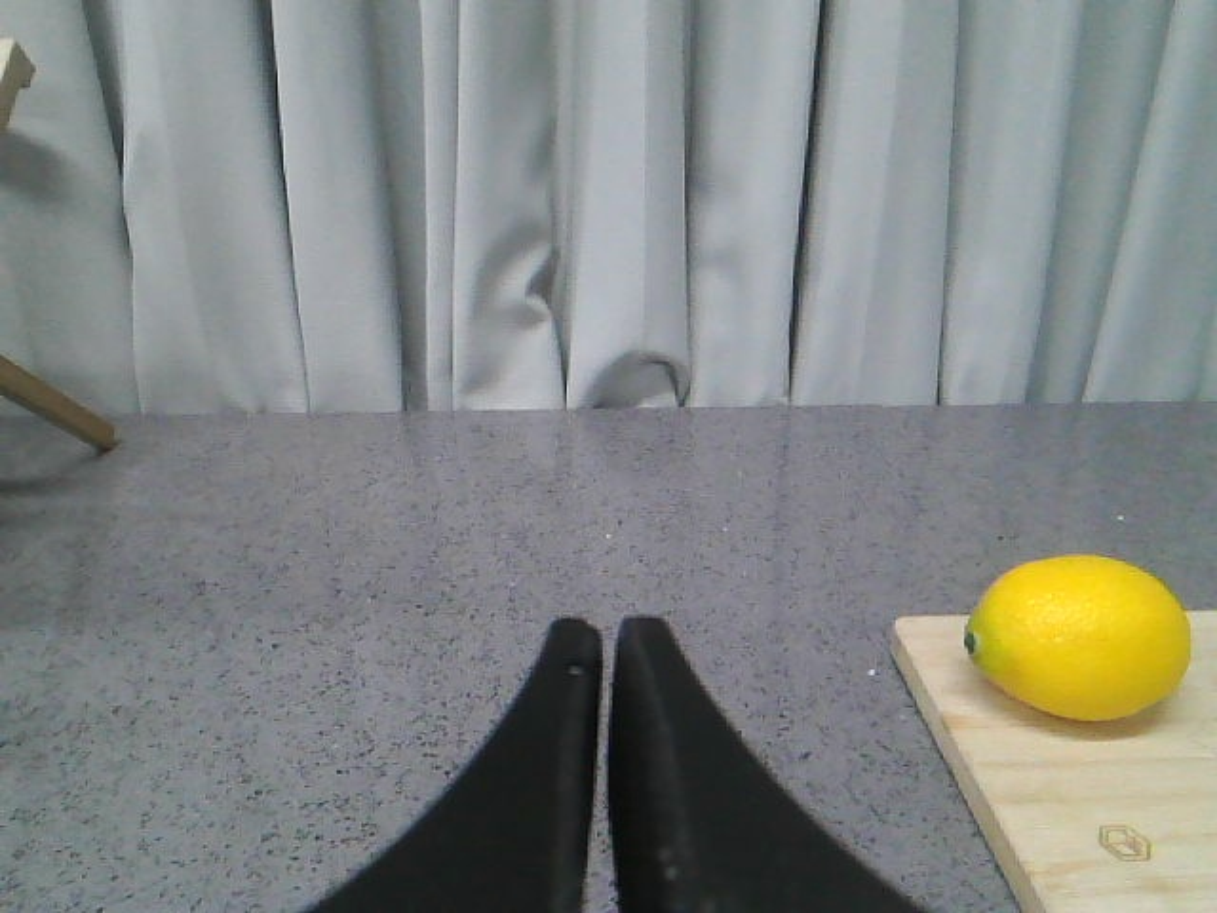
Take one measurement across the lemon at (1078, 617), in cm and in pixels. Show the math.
Physical span: about 6.4 cm
Endpoints: (1078, 556), (1078, 719)
Apparent span = 719 - 556 = 163 px
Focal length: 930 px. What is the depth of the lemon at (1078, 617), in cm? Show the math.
Depth = focal length * physical span / apparent span = 930 * 6.4 / 163 = 36.5 cm
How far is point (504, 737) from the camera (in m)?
0.08
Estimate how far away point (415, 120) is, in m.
0.68
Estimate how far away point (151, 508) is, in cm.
59.8
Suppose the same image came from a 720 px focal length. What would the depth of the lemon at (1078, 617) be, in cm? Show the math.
Depth = focal length * physical span / apparent span = 720 * 6.4 / 163 = 28.3 cm
